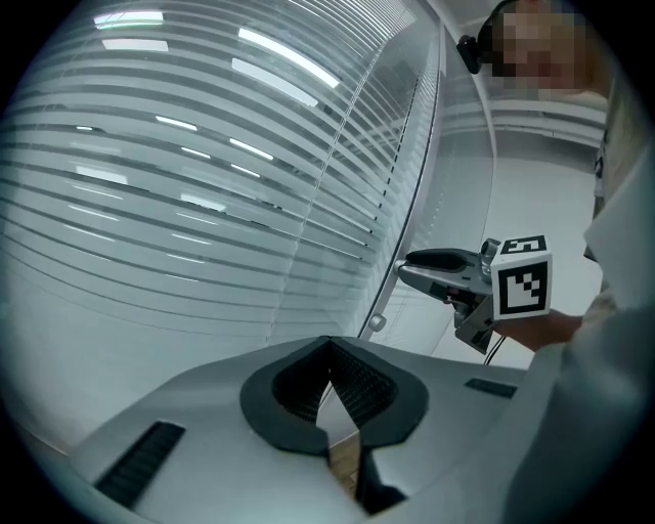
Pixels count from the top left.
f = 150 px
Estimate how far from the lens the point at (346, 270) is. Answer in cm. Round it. 27 cm
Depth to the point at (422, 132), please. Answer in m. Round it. 0.24 m
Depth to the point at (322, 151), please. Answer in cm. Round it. 19 cm
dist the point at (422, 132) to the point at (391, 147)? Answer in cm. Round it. 10 cm
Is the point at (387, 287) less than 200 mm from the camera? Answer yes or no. no
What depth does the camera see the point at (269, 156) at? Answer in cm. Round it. 16 cm
